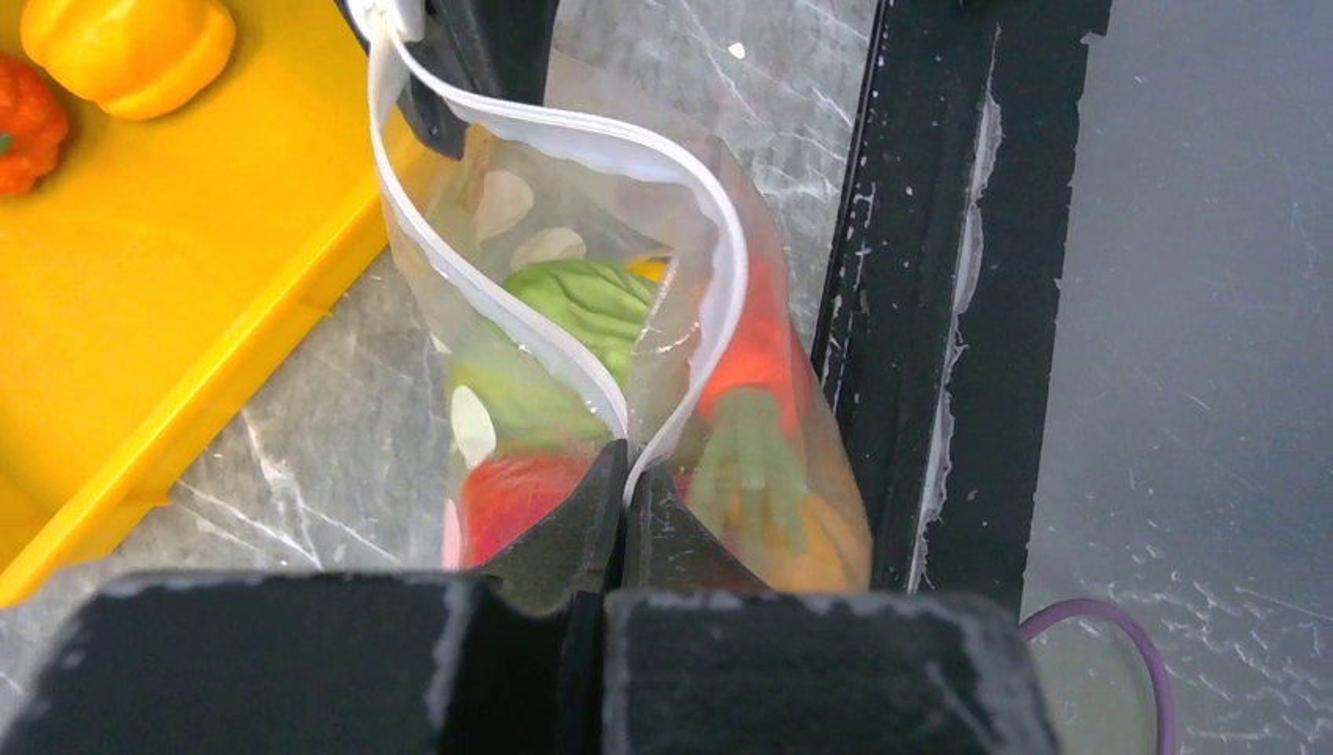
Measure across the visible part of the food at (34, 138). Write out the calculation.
True span: about 5.7 cm
Edge pixels: (34, 71), (34, 184)
Span in the image = 184 - 71 = 113 px
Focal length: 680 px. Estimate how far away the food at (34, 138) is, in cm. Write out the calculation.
Distance = focal length * true span / span in the image = 680 * 5.7 / 113 = 34.3 cm
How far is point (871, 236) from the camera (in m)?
0.36
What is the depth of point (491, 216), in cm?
16.0
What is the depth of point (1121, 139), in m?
0.37
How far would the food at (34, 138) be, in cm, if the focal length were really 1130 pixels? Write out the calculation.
Distance = focal length * true span / span in the image = 1130 * 5.7 / 113 = 57.0 cm
